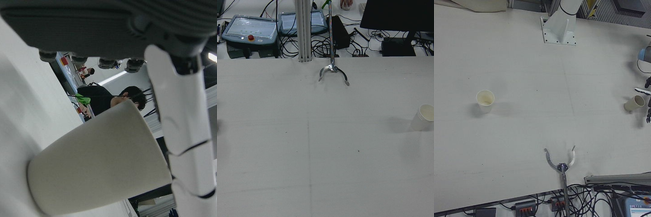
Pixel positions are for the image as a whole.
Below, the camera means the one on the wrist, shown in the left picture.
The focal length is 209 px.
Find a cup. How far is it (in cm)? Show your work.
Pixel: (99, 167)
Opposite edges: (32, 196), (154, 139)
Span in the image = sqrt((154 - 32)**2 + (196 - 139)**2) = 135 px
True span ~ 10.6 cm
Distance = focal length * true span / span in the image = 209 * 10.6 / 135 = 16.4 cm
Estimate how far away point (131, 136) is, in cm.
14.8
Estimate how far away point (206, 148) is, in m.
0.08
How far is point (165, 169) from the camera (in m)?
0.14
